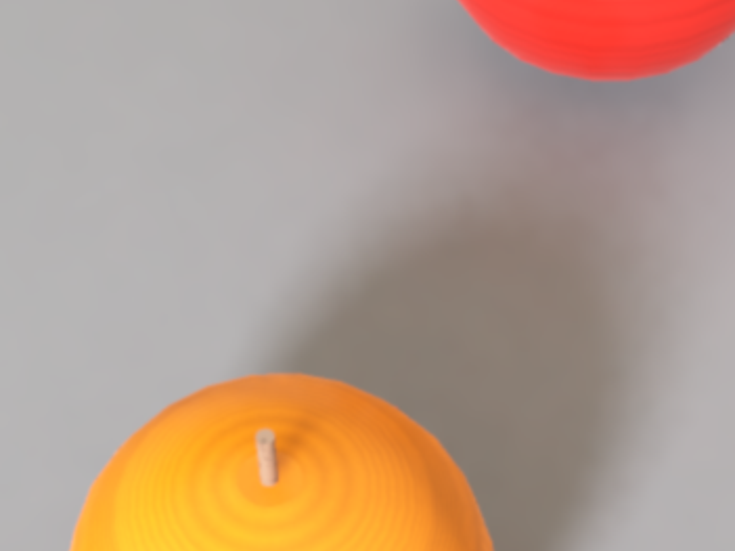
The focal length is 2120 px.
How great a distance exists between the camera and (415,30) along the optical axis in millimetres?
422

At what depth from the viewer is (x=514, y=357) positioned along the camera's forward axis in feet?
1.218

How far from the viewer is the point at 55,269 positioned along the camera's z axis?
0.386m

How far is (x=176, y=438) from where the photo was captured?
0.296 m
